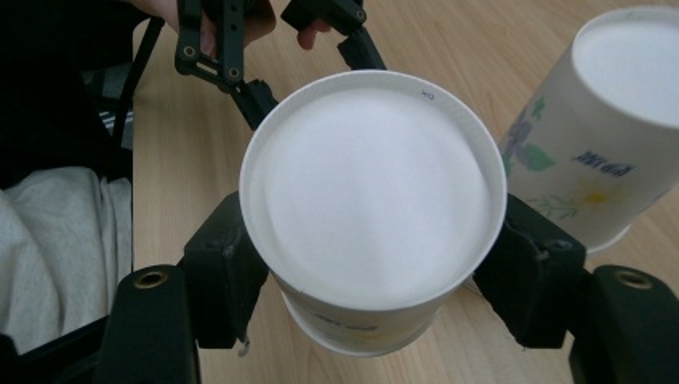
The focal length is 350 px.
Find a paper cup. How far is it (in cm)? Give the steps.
Position in the image: (373, 188)
Edge pixels: (264, 120), (460, 280)
Apparent size = sqrt((460 - 264)**2 + (280 - 120)**2) = 253 px
Physical size ~ 5.5 cm
Depth = focal length * physical size / apparent size = 350 * 5.5 / 253 = 7.6 cm
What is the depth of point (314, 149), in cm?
8.2
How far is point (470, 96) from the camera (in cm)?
33.6
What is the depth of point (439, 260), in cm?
7.1
